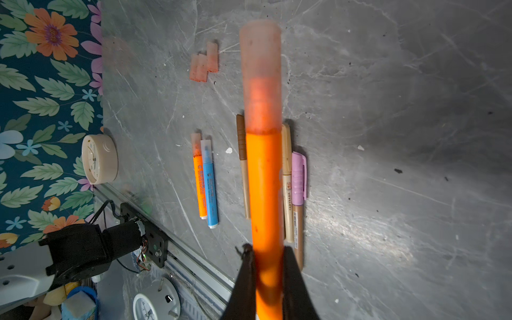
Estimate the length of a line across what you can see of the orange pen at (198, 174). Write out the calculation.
True size ≈ 13.2 cm
Edge pixels: (195, 133), (202, 218)
Apparent size = √((202 - 195)² + (218 - 133)²) = 85 px
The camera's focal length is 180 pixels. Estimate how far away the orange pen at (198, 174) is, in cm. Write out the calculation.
Depth = focal length × true size / apparent size = 180 × 13.2 / 85 = 28.0 cm
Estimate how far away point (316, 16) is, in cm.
19.2
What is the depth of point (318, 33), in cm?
19.2
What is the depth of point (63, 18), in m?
0.452
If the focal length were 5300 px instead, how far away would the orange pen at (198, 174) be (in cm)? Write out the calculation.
Depth = focal length × true size / apparent size = 5300 × 13.2 / 85 = 823.1 cm
